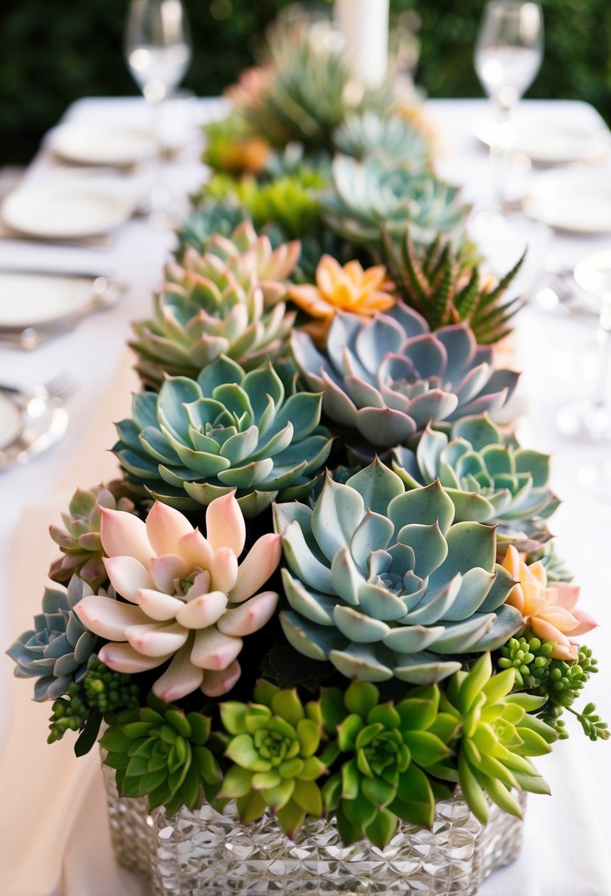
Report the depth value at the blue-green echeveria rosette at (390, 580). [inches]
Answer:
The depth is 35.4 inches.
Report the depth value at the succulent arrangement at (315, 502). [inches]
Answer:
The depth is 38.3 inches.
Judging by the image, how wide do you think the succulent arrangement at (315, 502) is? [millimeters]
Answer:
About 320 millimeters across.
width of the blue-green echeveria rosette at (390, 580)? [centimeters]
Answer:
roughly 16.2 centimeters
